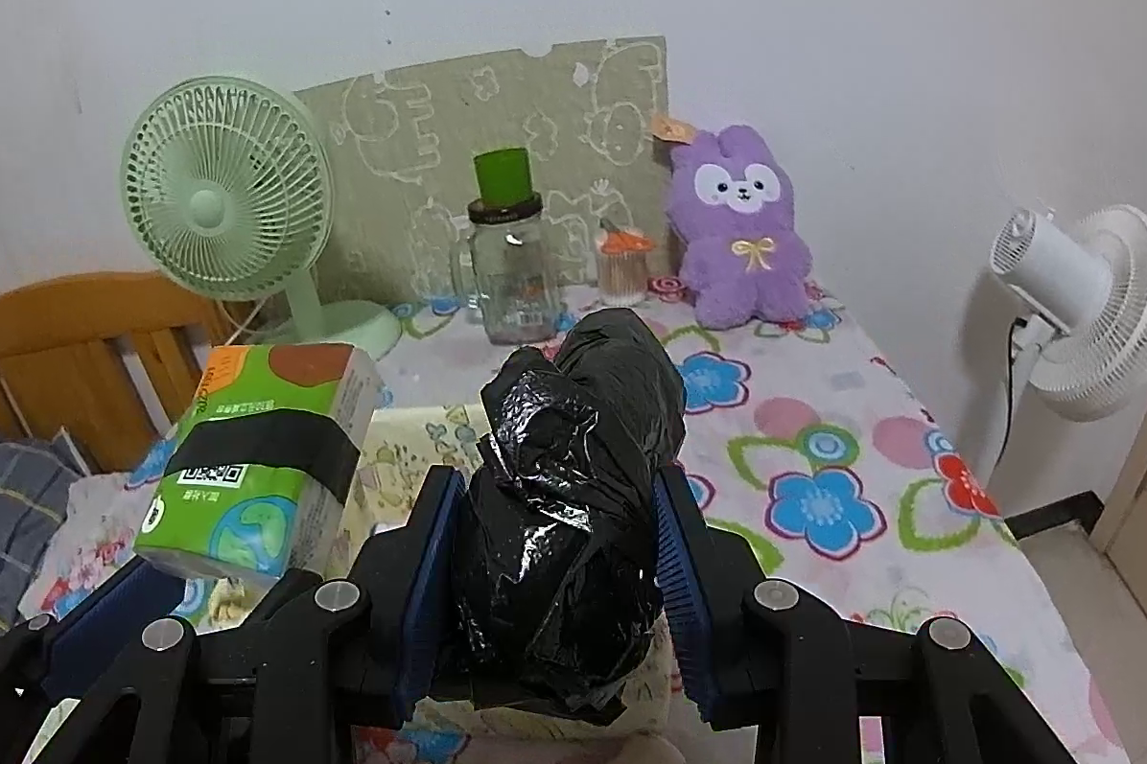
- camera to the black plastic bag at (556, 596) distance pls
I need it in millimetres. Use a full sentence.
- The black plastic bag at (556, 596) is at a depth of 90 mm.
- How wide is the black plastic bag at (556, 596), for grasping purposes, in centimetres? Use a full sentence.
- A gripper closing on the black plastic bag at (556, 596) needs an opening of about 3.3 cm.
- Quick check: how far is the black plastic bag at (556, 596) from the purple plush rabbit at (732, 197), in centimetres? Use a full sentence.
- From the black plastic bag at (556, 596) to the purple plush rabbit at (732, 197) it is 53.2 cm.
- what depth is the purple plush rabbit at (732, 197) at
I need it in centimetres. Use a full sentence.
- Looking through the camera, the purple plush rabbit at (732, 197) is about 56.0 cm away.
